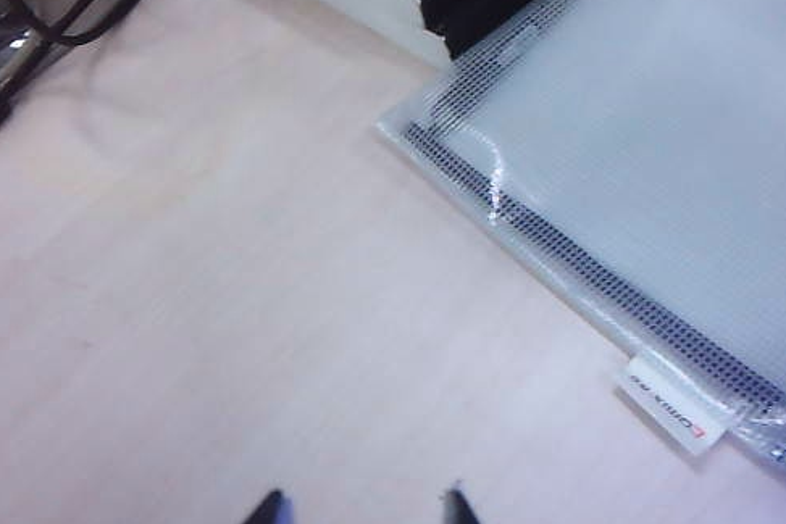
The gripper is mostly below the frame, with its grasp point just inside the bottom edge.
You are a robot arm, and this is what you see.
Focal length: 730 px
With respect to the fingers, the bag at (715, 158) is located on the right.
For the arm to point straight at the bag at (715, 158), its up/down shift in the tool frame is 5.0 cm down.
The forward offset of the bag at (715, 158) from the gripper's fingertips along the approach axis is 22.7 cm.
